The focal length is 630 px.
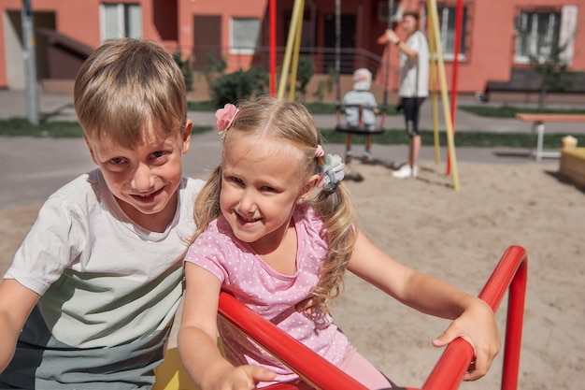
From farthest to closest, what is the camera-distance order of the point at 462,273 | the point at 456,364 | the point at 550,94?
the point at 550,94
the point at 462,273
the point at 456,364

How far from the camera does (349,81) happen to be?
17656 mm

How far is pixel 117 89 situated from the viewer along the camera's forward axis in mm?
1356

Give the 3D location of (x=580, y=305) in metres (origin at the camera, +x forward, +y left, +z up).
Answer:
(3.48, -1.59, -0.61)

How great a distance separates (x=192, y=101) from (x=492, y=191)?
38.4 ft

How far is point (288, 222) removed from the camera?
160cm

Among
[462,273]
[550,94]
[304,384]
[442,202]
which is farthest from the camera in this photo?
[550,94]

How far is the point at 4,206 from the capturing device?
17.3ft

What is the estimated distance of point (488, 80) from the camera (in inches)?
726

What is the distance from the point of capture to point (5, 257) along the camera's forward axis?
3.94 m

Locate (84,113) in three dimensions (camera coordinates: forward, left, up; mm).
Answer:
(1372, 452, 177)

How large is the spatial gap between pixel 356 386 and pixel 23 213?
4614mm

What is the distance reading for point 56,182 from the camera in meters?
6.14

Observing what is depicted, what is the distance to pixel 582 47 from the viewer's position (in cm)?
1844

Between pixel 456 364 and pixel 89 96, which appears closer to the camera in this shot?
pixel 456 364

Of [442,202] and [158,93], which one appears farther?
[442,202]

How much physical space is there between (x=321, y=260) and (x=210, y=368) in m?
0.61

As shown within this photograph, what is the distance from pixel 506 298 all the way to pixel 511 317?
6.60 ft

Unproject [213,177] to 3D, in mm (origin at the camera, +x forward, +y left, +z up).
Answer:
(1605, 201, 45)

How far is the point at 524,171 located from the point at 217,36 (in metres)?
13.8

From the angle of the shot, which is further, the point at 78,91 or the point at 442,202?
the point at 442,202

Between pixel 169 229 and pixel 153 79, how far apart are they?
15.1 inches

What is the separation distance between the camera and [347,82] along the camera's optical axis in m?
17.7
